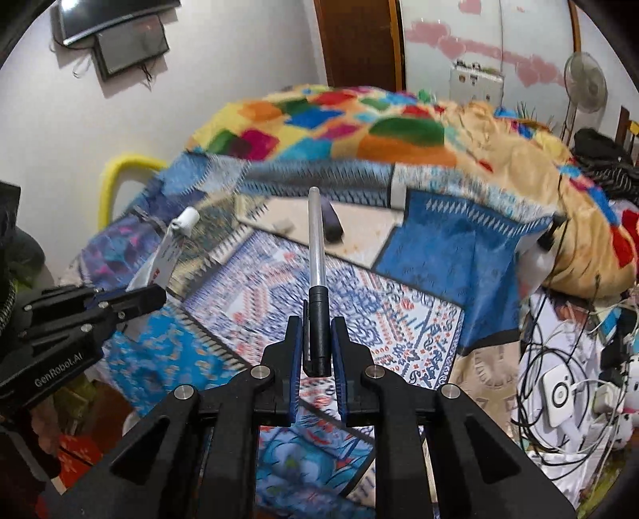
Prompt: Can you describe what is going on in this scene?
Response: A black gripper is holding a slim silver and black object upright in front of a surface covered with patchwork fabric. A colorful cover is bunched up behind it, and a tangle of cables and white electrical items lies on the right. A fan and a pale cabinet decorated with pink hearts are in the background.

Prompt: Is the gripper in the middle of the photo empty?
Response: No, it is holding a slim silver and black object.

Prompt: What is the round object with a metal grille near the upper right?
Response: A fan

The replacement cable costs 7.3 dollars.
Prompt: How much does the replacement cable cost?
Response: 7.3 dollars

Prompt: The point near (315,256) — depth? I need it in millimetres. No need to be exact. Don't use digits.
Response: One hundred forty-three millimetres

